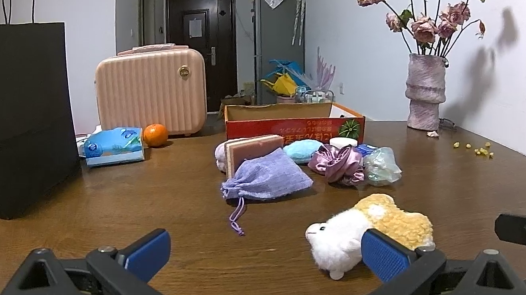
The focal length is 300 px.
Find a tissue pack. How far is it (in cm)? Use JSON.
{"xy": [114, 146], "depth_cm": 58.9}
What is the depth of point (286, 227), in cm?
38.2
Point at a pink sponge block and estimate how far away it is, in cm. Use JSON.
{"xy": [254, 150], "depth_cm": 49.9}
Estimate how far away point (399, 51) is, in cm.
134.1
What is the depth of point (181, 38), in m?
4.701
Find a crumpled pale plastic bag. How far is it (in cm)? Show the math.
Location: (382, 166)
Edge pixels: (373, 150), (388, 184)
Span in pixels = √((388 - 373)² + (184 - 150)²) = 37 px
True span ≈ 6.1 cm
Depth = focal length × true span / span in pixels = 300 × 6.1 / 37 = 49.5 cm
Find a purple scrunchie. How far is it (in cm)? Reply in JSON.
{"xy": [336, 162], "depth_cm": 46.6}
